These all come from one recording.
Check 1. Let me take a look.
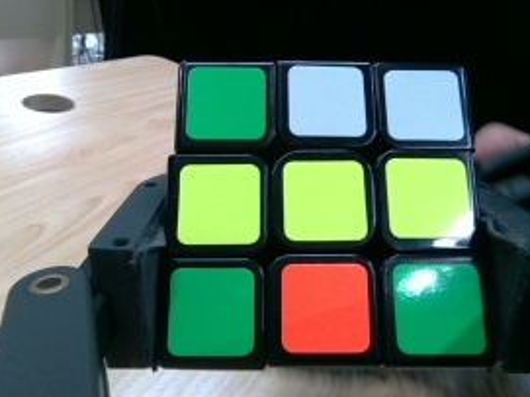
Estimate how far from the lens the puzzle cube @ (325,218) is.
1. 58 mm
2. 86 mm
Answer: 2. 86 mm
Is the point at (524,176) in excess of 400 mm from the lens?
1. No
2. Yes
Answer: 1. No
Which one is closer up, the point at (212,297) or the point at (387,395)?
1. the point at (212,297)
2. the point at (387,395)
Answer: 1. the point at (212,297)
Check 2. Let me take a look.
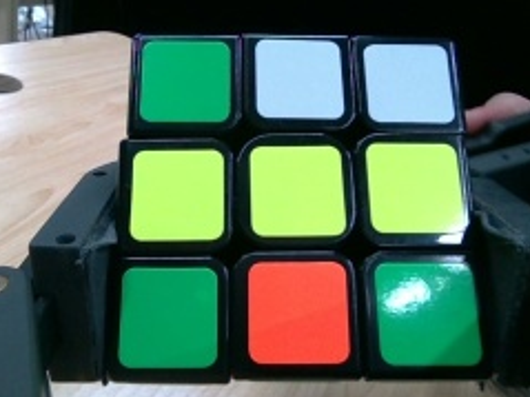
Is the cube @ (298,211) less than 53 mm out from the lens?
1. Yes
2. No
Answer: 2. No
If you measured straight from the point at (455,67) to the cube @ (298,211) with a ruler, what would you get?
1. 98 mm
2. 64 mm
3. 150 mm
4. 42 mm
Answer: 4. 42 mm
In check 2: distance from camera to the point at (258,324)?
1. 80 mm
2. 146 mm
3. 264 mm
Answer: 1. 80 mm
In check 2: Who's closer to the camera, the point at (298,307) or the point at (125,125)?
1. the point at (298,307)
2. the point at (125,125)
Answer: 1. the point at (298,307)
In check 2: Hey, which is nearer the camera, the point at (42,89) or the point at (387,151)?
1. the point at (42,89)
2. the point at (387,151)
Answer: 2. the point at (387,151)
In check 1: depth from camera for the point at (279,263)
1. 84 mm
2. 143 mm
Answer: 1. 84 mm
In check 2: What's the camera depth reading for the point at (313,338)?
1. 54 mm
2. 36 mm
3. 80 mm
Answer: 3. 80 mm
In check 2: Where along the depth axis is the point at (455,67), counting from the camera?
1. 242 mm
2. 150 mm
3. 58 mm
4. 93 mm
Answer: 4. 93 mm
